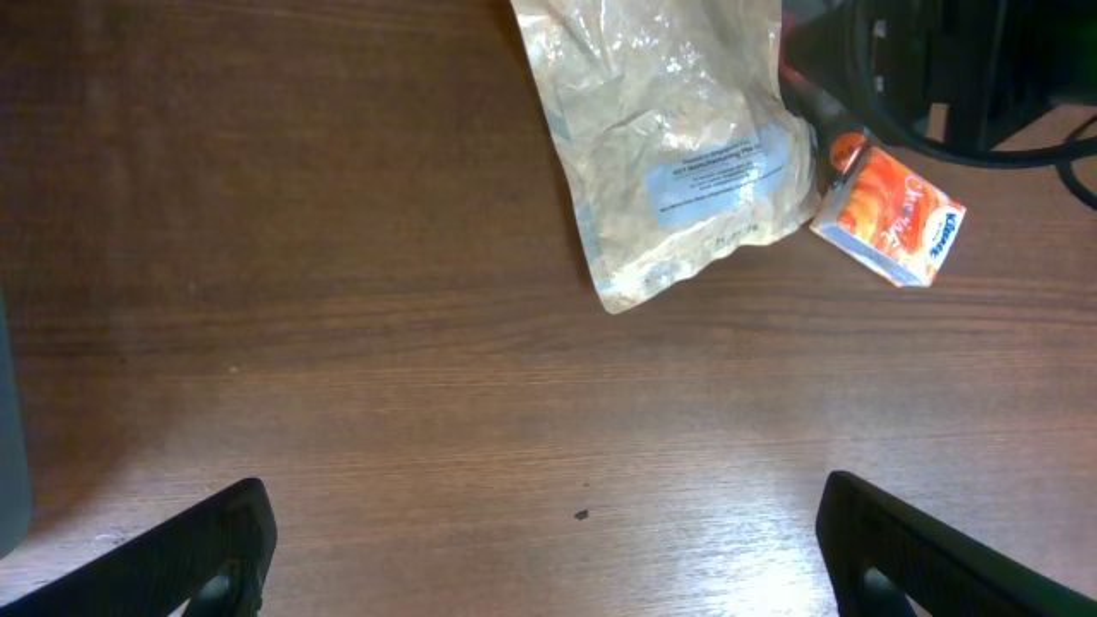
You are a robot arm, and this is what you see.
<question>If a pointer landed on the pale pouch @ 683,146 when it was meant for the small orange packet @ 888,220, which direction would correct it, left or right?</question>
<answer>Right.</answer>
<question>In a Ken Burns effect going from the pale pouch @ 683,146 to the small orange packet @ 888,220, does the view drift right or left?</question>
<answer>Right.</answer>
